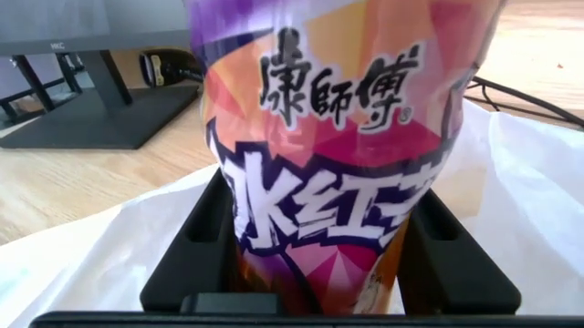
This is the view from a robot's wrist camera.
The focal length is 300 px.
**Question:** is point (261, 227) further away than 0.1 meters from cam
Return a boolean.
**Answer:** false

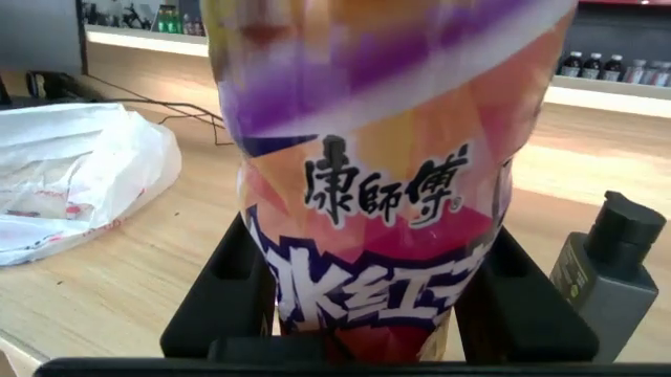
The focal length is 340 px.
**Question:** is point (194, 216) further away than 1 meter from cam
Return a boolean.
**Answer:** false

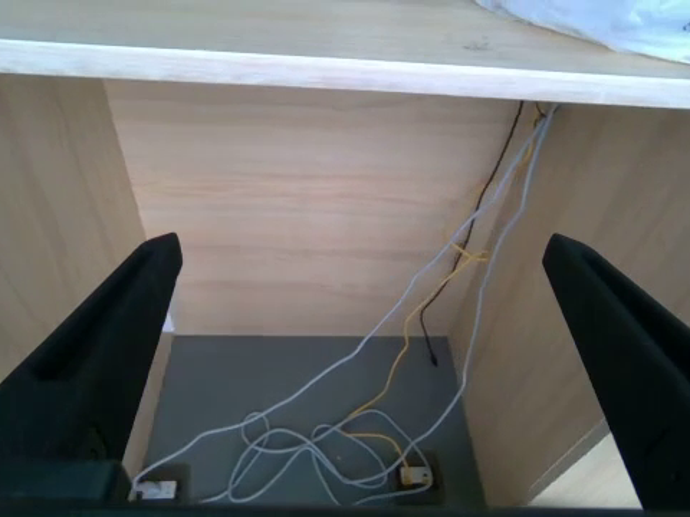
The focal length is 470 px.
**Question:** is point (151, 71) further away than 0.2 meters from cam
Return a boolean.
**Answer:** true

